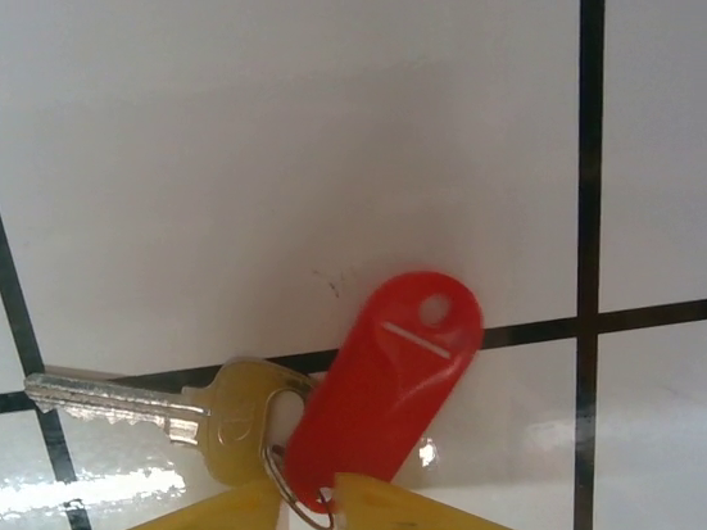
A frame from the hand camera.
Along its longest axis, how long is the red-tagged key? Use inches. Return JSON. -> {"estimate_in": 1.9}
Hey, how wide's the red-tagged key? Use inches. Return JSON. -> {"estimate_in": 0.8}
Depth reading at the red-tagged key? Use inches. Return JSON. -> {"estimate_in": 3.4}
